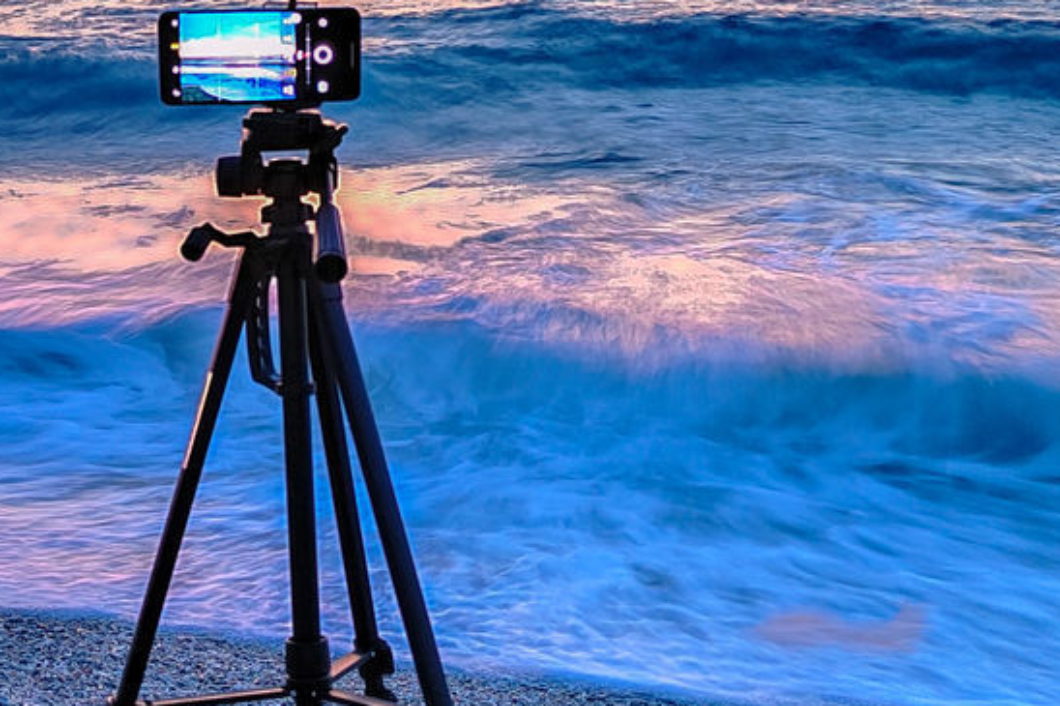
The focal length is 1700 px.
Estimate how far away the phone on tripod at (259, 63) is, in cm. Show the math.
Opposite edges: (159, 59), (361, 54)
Actual span ≈ 32.4 cm
Apparent span = √((361 − 159)² + (59 − 54)²) = 202 px
Depth = focal length × actual span ÷ apparent span = 1700 × 32.4 ÷ 202 = 272.7 cm
